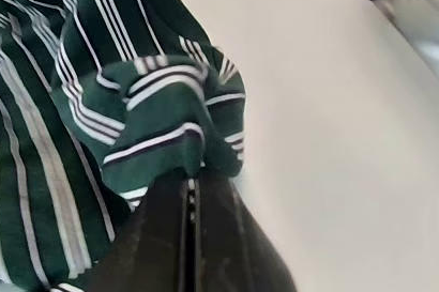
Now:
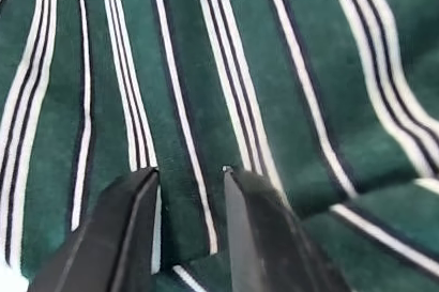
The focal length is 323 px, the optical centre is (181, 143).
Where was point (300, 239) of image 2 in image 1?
on the gripper
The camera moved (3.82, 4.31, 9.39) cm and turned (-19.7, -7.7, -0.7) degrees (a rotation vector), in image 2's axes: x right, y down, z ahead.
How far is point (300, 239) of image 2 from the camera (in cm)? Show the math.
Match in image 1: it moves with the camera, so can't triangulate
Depth by eye ≈ 6.6 cm
